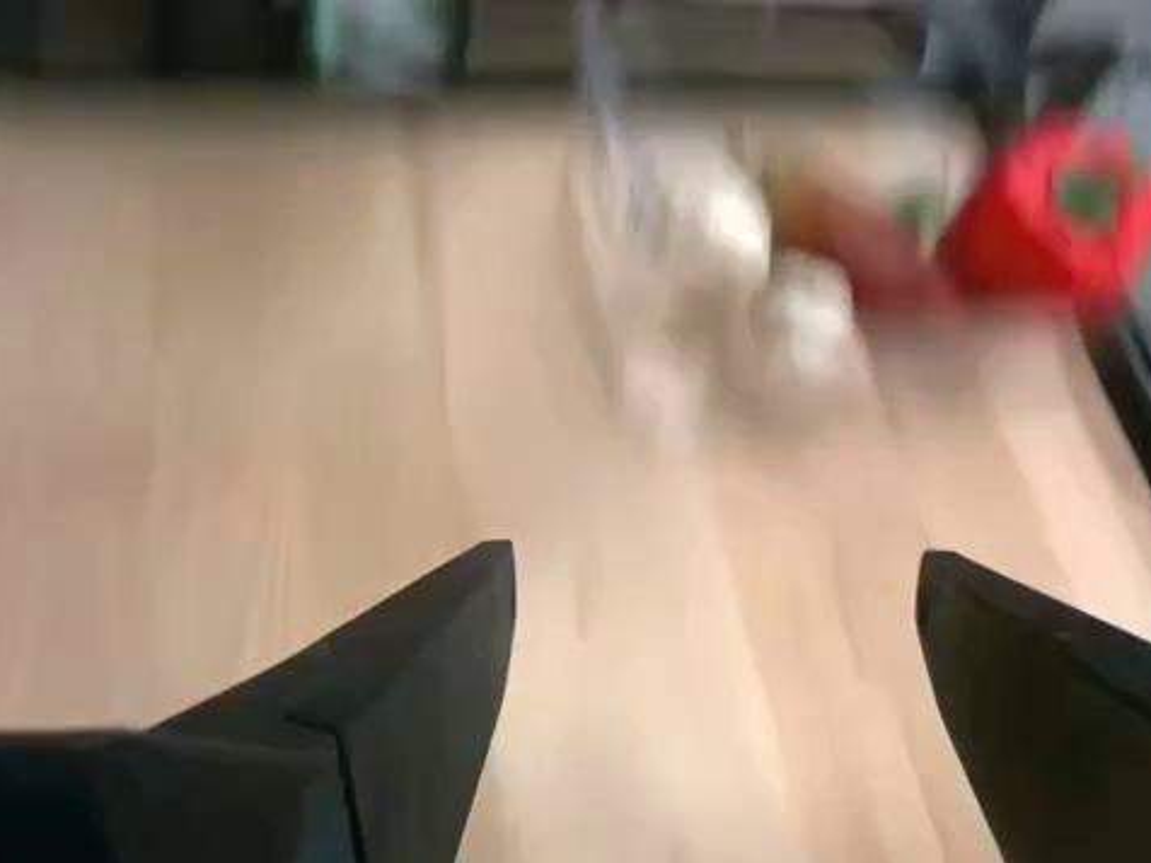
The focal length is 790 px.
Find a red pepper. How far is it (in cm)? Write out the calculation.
Location: (1036, 250)
Edge pixels: (1014, 298), (1115, 130)
Apparent size = sqrt((1115 - 1014)**2 + (298 - 130)**2) = 196 px
Actual size ~ 7.8 cm
Depth = focal length * actual size / apparent size = 790 * 7.8 / 196 = 31.4 cm
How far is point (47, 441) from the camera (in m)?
0.253
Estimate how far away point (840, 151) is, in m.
0.392
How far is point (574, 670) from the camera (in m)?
0.260
